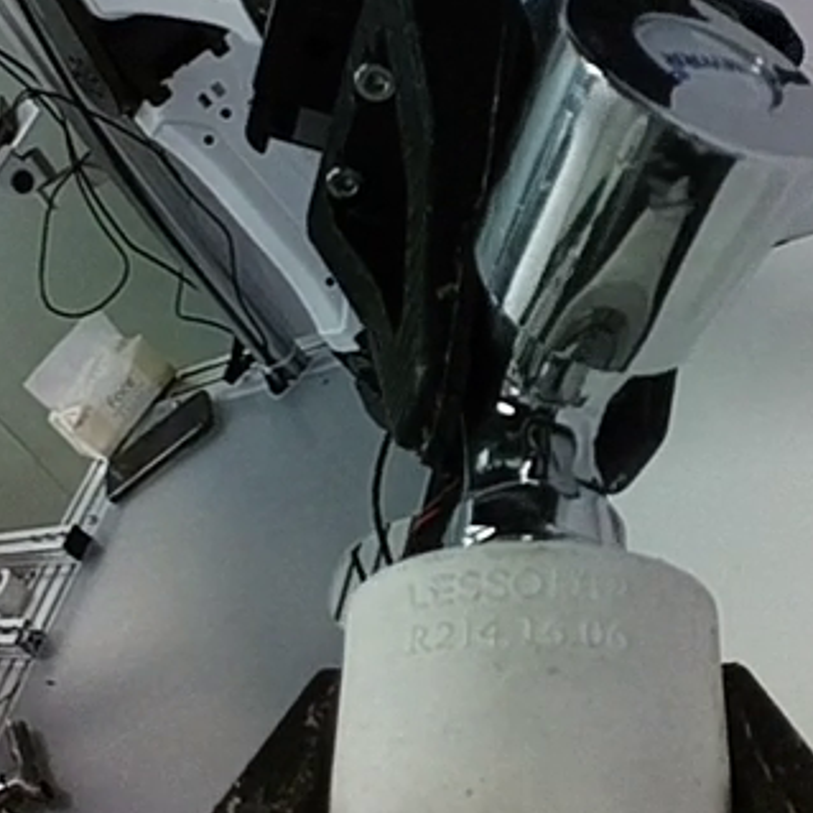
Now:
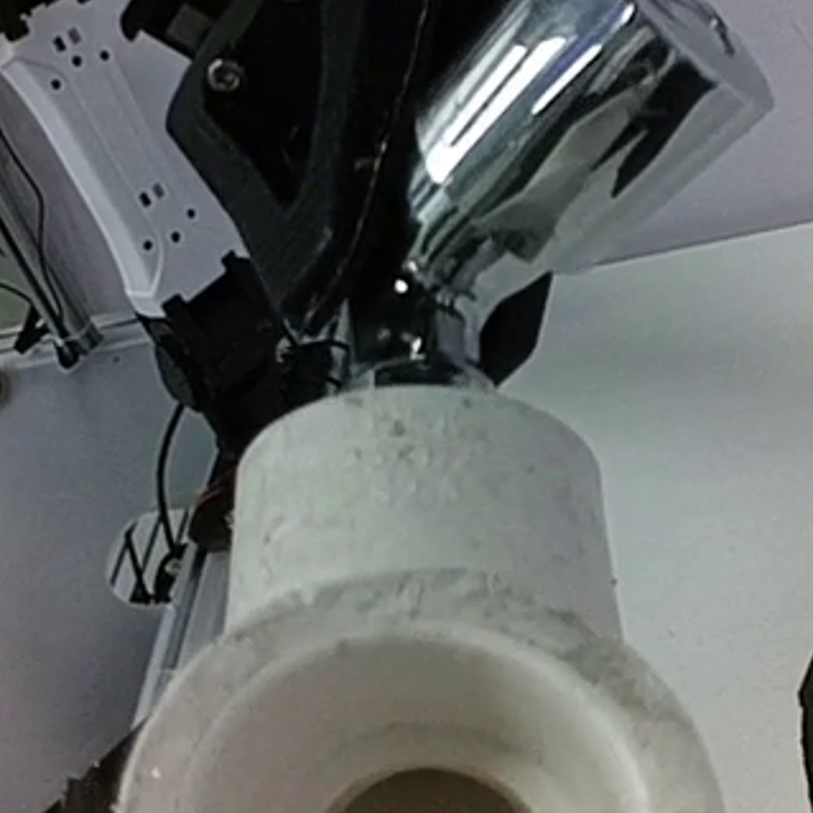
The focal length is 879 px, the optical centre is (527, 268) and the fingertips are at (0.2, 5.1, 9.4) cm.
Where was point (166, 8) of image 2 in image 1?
[284, 114]
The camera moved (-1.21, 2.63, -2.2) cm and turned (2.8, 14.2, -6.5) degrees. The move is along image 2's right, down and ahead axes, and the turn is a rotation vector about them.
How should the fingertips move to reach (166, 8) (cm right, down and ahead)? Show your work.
Match in image 1: (284, 114)
Lens distortion: too large to triangulate
Depth by eye ~ 16.3 cm
Right of the camera ~ -7.3 cm
Down from the camera ~ -5.3 cm
Offset = (right, down, depth) - fingertips = (-7.3, -5.3, 16.3) - (0.2, 5.1, 9.4) = (-7.5, -10.4, 6.9) cm
Between the fingers? no
